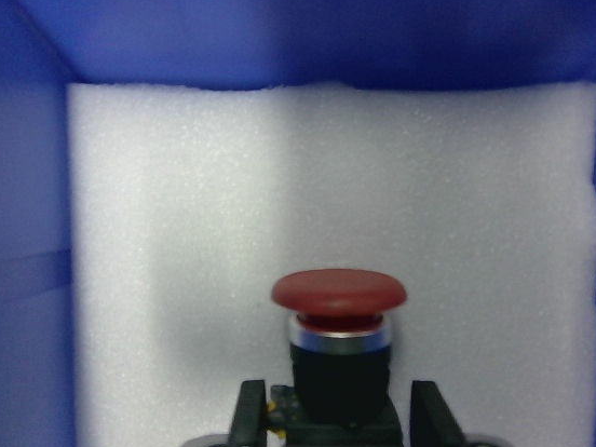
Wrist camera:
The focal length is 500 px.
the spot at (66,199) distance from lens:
16.8 centimeters
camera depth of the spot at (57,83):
16.2 centimeters
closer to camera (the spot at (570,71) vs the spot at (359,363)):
the spot at (359,363)
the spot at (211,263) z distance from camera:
17.1 centimeters
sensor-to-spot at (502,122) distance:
16.8 centimeters
